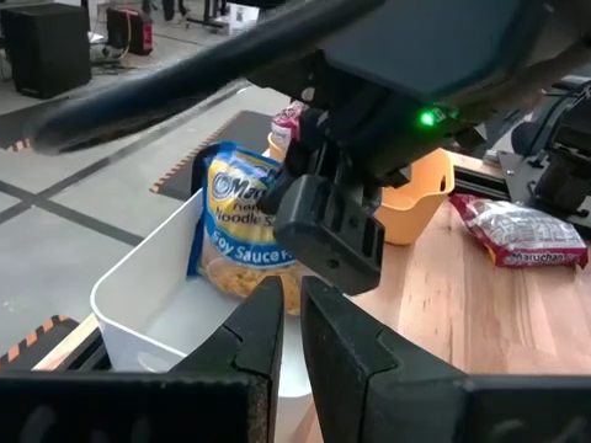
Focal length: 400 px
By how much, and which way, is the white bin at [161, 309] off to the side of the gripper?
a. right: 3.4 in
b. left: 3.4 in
b.
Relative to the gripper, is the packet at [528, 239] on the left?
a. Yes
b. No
b.
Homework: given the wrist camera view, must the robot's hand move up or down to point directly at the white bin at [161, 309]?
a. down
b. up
a.
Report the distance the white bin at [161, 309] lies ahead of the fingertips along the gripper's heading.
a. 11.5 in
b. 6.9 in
b.
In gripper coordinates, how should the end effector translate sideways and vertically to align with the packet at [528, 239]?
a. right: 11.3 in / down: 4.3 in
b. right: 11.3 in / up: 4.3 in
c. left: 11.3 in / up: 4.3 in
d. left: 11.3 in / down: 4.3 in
a.
